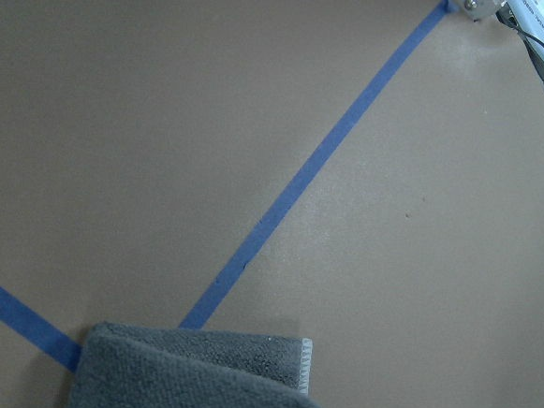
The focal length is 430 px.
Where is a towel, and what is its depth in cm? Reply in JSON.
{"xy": [153, 388], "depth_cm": 18.2}
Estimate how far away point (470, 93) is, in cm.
35.3
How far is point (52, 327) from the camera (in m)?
0.19
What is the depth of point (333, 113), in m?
0.28
